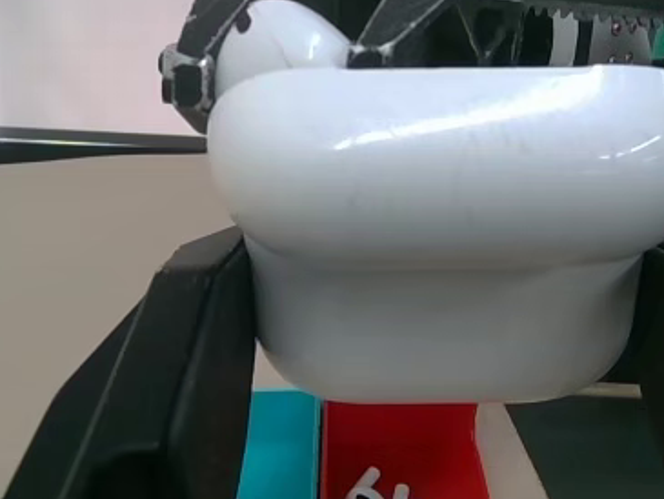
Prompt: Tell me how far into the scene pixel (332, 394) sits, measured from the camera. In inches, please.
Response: Pixel (332, 394) has a depth from the camera of 3.9 inches.

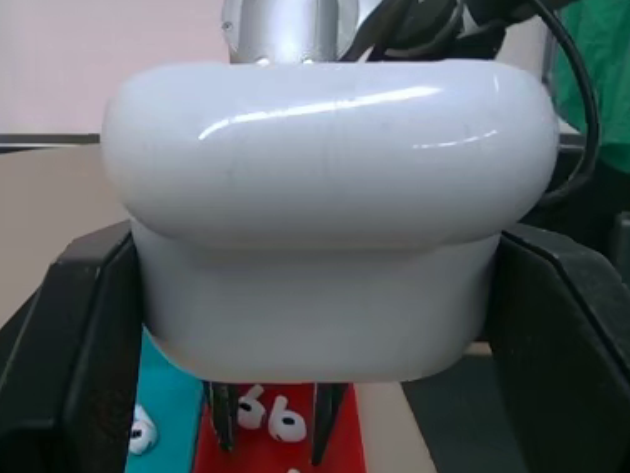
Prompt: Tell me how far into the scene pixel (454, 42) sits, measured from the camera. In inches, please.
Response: Pixel (454, 42) has a depth from the camera of 13.6 inches.

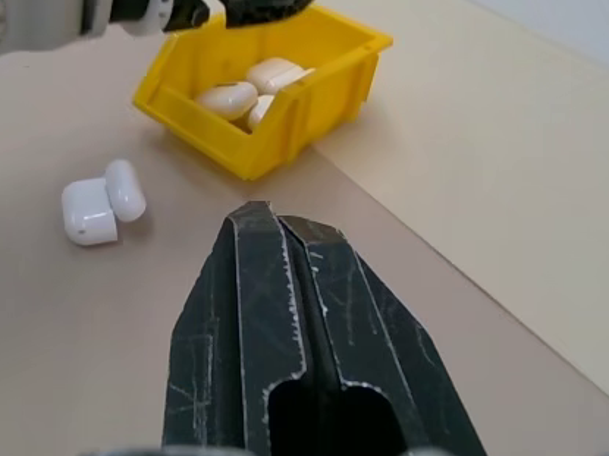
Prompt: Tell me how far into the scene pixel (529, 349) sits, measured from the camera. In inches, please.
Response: Pixel (529, 349) has a depth from the camera of 14.1 inches.

